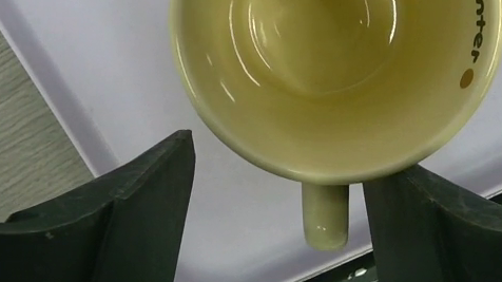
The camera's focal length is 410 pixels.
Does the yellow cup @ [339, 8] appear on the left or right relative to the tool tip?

right

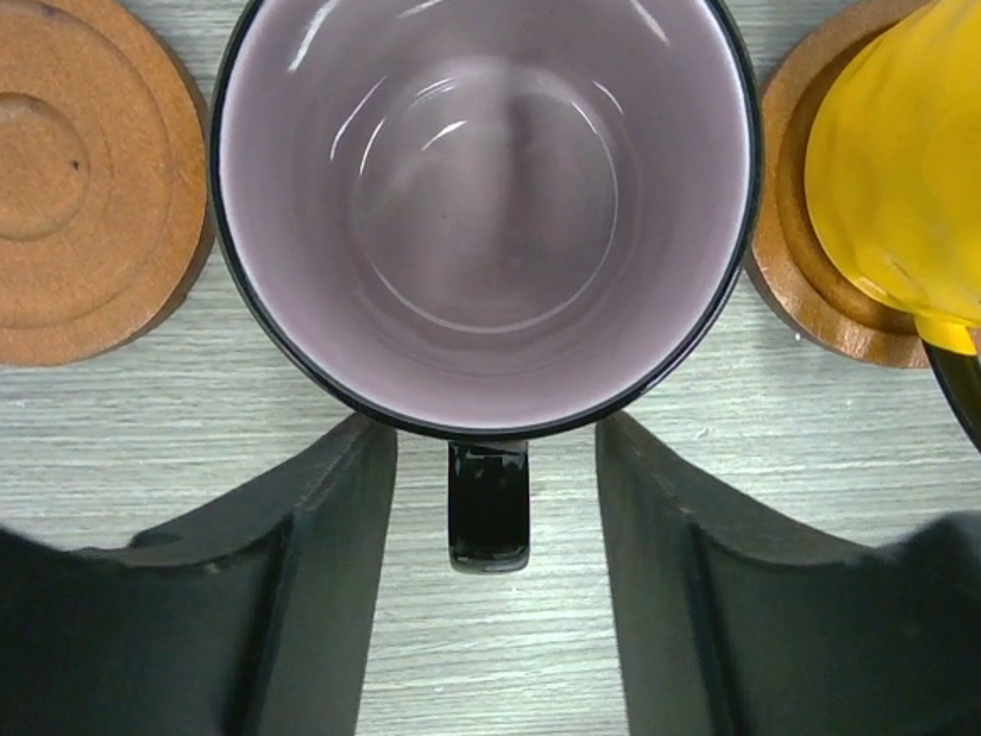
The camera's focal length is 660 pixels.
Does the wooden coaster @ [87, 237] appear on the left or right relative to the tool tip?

left

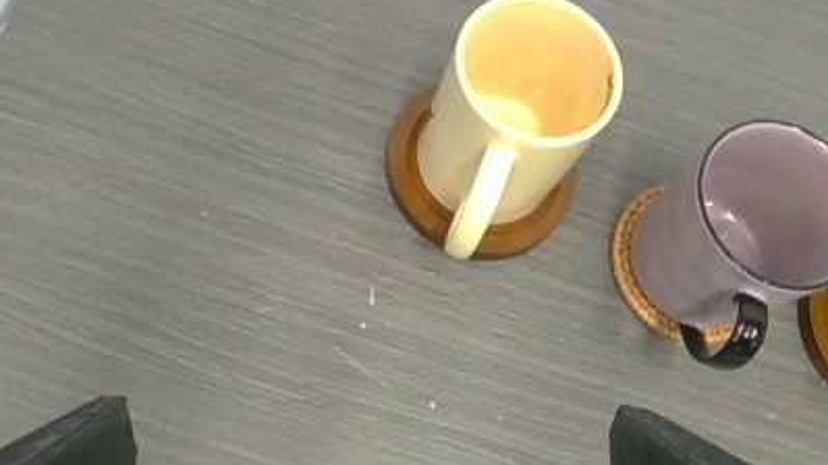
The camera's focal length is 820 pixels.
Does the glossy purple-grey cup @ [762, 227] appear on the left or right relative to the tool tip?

right

